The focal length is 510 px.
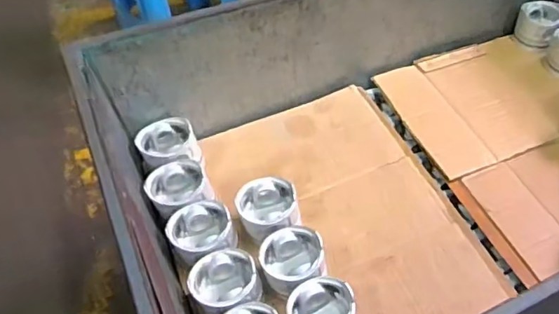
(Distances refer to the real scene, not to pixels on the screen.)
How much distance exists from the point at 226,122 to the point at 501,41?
0.724 m

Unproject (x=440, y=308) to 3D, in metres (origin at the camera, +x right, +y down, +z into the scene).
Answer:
(0.273, 0.256, 0.812)

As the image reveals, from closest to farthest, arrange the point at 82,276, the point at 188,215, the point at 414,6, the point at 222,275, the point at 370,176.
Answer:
the point at 222,275 → the point at 188,215 → the point at 370,176 → the point at 414,6 → the point at 82,276

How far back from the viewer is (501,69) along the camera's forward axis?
1.212 m

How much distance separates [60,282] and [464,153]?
1.074m

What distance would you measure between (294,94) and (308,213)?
317mm

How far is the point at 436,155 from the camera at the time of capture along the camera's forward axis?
1.031m

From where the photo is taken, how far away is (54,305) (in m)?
1.420

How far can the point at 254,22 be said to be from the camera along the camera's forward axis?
3.420 ft

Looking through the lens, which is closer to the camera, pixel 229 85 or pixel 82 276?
pixel 229 85

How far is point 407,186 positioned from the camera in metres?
0.995

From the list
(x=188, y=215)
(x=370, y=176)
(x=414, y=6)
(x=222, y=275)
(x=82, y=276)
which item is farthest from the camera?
(x=82, y=276)

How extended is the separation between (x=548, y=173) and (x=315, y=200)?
0.483 meters

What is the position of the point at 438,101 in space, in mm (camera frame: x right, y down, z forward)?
(367, -131, 1146)

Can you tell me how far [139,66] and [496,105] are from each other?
2.473 ft

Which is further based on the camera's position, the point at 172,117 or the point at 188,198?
the point at 172,117

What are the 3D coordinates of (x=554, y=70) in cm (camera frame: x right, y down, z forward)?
(66.7, -21.7, 115.9)

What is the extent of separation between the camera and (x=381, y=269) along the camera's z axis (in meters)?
0.895

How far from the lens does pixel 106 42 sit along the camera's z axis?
959mm

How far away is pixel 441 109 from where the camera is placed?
3.695ft

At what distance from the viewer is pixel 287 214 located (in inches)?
35.51

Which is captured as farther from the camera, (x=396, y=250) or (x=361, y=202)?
(x=361, y=202)

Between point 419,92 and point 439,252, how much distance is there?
0.436 m
